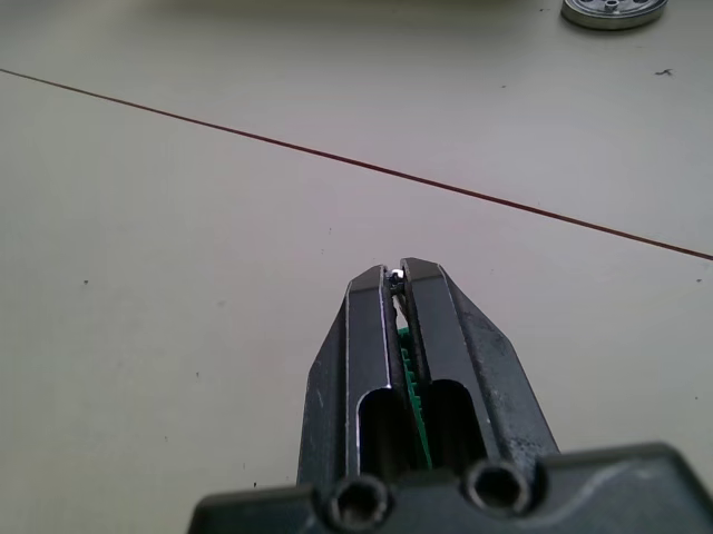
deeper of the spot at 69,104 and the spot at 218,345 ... the spot at 69,104
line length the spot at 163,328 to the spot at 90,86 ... 171 mm
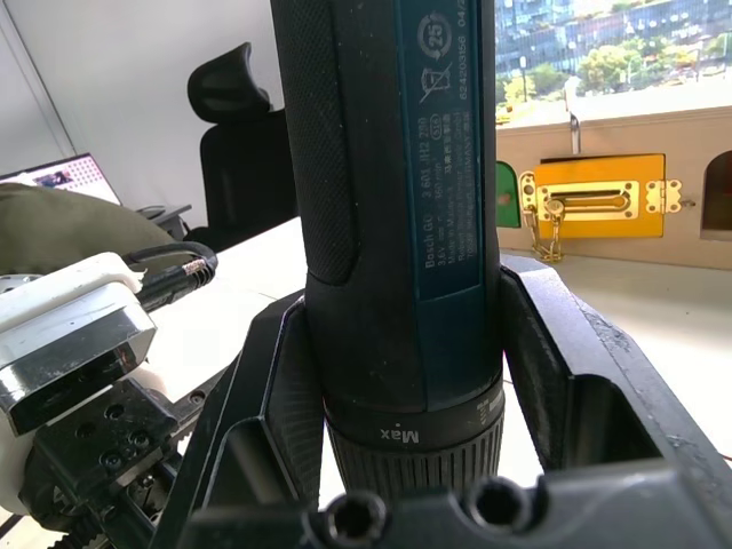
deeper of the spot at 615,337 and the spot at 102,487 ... the spot at 102,487
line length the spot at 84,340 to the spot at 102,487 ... 55 mm
